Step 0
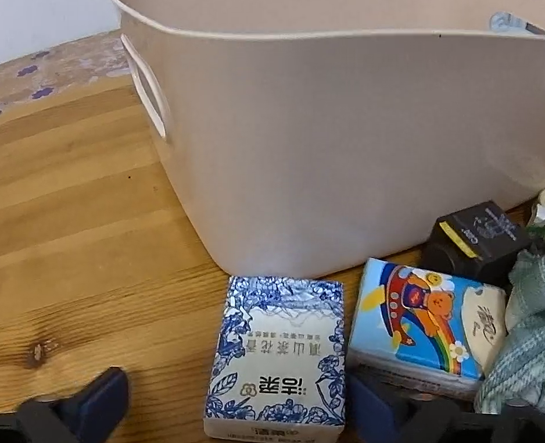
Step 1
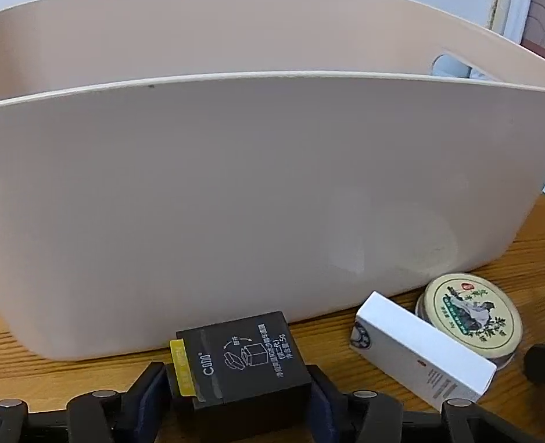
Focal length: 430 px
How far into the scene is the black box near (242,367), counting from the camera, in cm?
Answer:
About 12.8 centimetres.
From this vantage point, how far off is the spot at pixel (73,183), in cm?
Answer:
It's about 9.5 centimetres away.
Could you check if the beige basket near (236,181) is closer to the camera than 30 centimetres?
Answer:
yes
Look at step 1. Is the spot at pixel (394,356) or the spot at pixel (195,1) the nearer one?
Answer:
the spot at pixel (394,356)
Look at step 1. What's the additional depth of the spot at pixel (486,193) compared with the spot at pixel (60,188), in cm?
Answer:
The gap is 7.0 centimetres.
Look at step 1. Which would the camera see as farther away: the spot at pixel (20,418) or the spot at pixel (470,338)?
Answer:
That would be the spot at pixel (470,338).
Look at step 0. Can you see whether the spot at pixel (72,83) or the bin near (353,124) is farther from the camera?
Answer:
The spot at pixel (72,83) is more distant.
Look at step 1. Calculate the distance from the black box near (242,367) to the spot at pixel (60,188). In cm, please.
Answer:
Roughly 7.5 centimetres in a straight line.
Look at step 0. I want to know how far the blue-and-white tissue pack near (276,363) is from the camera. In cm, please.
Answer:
It's about 14.6 centimetres away.
